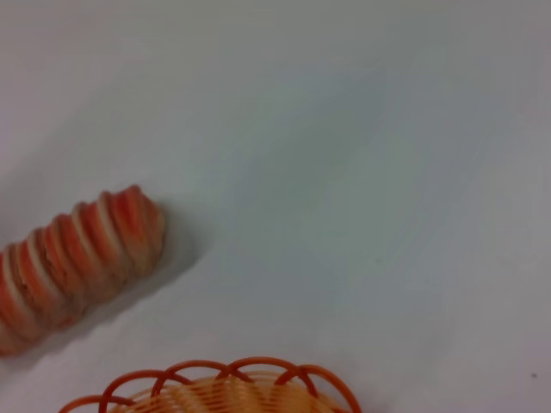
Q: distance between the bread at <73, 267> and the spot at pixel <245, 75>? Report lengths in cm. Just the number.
18.8
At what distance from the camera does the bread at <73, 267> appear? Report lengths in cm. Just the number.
30.5
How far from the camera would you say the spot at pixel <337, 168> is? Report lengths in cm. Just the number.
33.3
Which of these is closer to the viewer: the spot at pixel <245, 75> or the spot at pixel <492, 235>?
spot at pixel <492, 235>
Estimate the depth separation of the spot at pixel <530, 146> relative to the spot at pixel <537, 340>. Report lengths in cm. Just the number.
5.1
